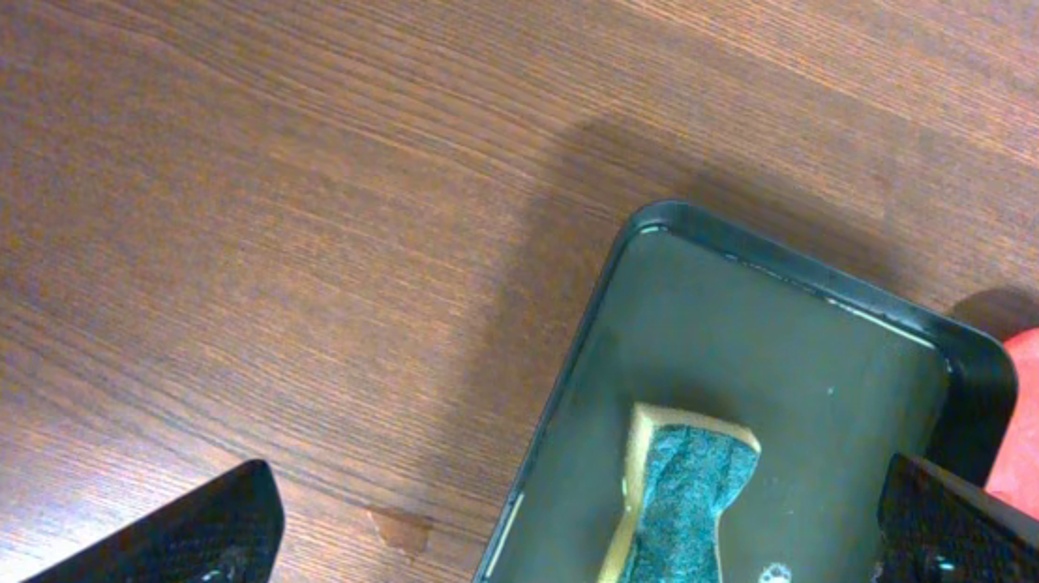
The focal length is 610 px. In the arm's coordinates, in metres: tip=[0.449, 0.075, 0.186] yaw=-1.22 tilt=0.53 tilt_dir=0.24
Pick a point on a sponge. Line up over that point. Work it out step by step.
Sponge: pixel (692, 452)
Where the gripper would land: (556, 375)
Error right in the image ≈ 0.058 m
Error up in the image ≈ -0.031 m
Image right, in the arm's axes = (cos(yaw), sin(yaw)) = (cos(-1.22), sin(-1.22)) = (0.344, -0.939)
Image up, in the arm's axes = (-sin(yaw), cos(yaw)) = (0.939, 0.344)
Move = error right · image right + error up · image up = 0.058 · (0.344, -0.939) + (-0.031) · (0.939, 0.344) = (-0.009, -0.065) m
Target = tip + move = (0.449, 0.075) + (-0.009, -0.065) = (0.440, 0.010) m
Distance to move = √((-0.009)² + (-0.065)²) = 0.066 m
Lined up before the move (within 0.02 m)? 0.066 ≥ 0.02, so no
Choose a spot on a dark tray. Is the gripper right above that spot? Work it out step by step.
Dark tray: pixel (736, 332)
Where the gripper would land: (556, 375)
Error right in the image ≈ 0.086 m
Error up in the image ≈ 0.020 m
Image right, in the arm's axes = (cos(yaw), sin(yaw)) = (cos(-1.22), sin(-1.22)) = (0.344, -0.939)
Image up, in the arm's axes = (-sin(yaw), cos(yaw)) = (0.939, 0.344)
Move = error right · image right + error up · image up = 0.086 · (0.344, -0.939) + 0.020 · (0.939, 0.344) = (0.048, -0.074) m
Target = tip + move = (0.449, 0.075) + (0.048, -0.074) = (0.497, 0.001) m
Distance to move = √(0.048² + (-0.074)²) = 0.088 m
Lined up (within 0.02 m)? 0.088 ≥ 0.02, so no
